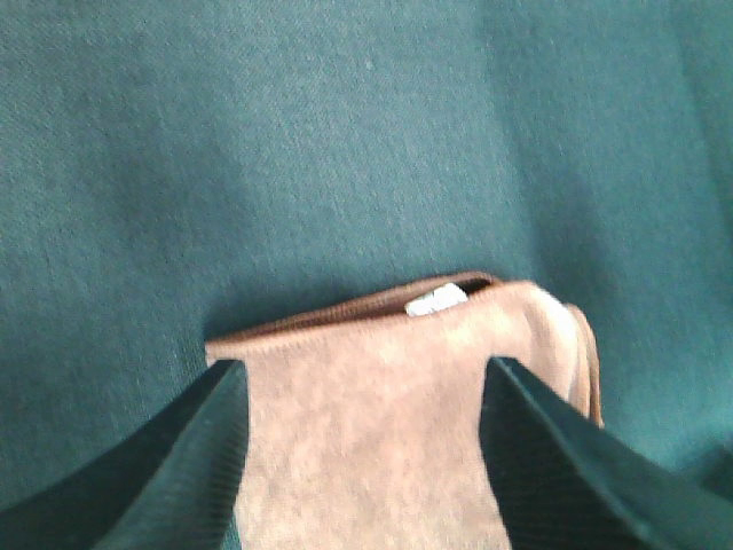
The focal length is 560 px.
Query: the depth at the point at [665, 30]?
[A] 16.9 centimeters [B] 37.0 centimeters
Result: B
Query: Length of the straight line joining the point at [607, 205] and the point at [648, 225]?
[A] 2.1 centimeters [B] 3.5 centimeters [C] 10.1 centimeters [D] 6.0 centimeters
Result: B
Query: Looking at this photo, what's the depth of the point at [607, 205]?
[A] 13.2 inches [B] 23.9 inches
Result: A
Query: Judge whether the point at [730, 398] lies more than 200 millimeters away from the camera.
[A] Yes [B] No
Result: A
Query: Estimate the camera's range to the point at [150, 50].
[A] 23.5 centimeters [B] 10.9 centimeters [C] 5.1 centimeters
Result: A
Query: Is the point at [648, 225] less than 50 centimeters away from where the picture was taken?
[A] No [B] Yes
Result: B
